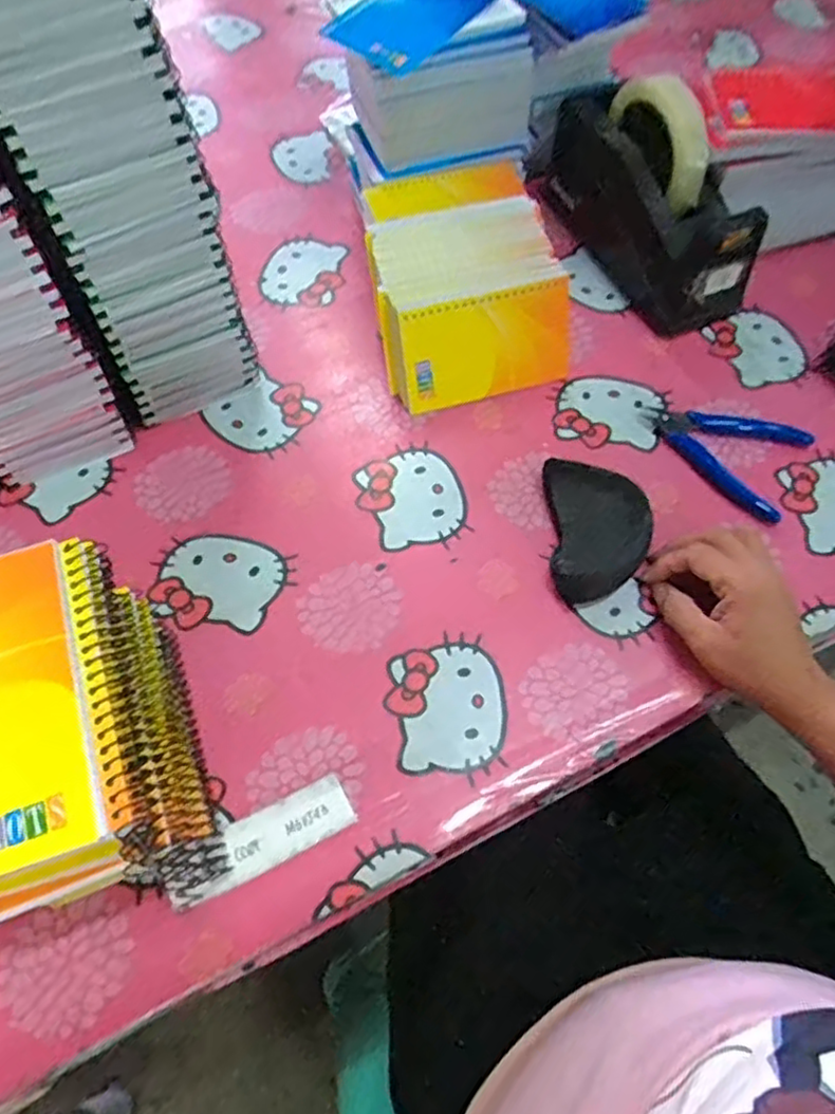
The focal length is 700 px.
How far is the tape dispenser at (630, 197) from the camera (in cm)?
56.9
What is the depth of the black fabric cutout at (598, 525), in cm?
47.5
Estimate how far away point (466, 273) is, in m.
0.489
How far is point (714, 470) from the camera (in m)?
0.509
